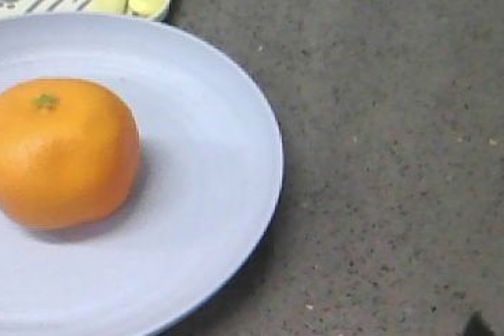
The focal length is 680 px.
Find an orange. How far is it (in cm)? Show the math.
Pixel: (54, 147)
Opposite edges: (55, 79), (55, 228)
Span in pixels = 228 - 79 = 149 px
Real span ≈ 6.9 cm
Depth = focal length × real span / span in pixels = 680 × 6.9 / 149 = 31.5 cm
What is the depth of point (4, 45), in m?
0.397
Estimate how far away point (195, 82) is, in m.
0.381
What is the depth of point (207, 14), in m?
0.442
